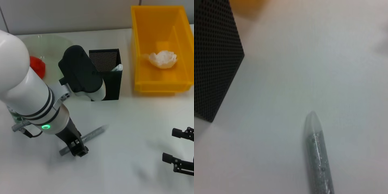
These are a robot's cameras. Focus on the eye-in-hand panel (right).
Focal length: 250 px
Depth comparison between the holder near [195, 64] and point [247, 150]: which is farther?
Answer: Point [247, 150]
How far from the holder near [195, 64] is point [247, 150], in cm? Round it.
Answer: 9 cm
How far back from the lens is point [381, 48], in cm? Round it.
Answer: 24 cm
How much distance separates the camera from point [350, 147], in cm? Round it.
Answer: 21 cm
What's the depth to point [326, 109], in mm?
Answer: 219 mm
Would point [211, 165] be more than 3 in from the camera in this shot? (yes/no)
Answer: Yes
